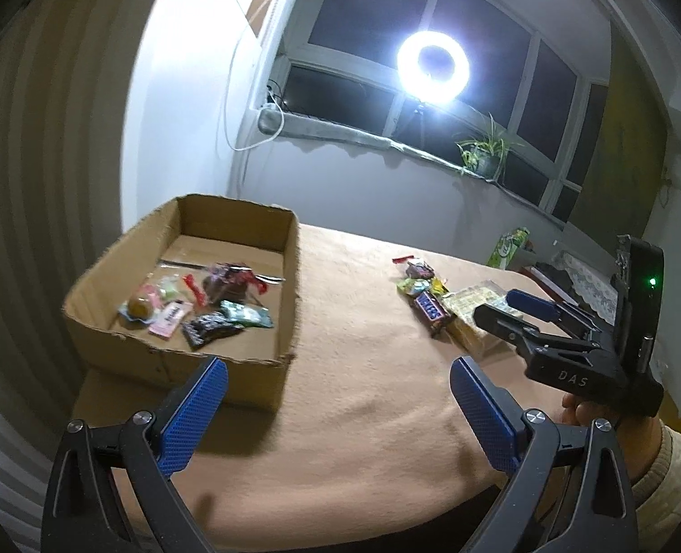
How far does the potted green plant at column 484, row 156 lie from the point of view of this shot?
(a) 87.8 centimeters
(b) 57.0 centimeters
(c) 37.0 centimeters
(a) 87.8 centimeters
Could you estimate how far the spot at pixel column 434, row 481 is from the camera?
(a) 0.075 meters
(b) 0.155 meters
(b) 0.155 meters
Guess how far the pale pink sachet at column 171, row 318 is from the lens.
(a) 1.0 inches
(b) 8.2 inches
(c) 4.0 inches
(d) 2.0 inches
(b) 8.2 inches
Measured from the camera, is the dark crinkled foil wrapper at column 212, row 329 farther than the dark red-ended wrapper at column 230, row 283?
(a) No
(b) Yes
(a) No
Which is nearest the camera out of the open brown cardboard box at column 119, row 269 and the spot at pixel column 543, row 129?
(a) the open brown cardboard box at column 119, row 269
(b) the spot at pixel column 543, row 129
(a) the open brown cardboard box at column 119, row 269
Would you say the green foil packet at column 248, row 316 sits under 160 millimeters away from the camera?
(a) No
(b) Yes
(a) No
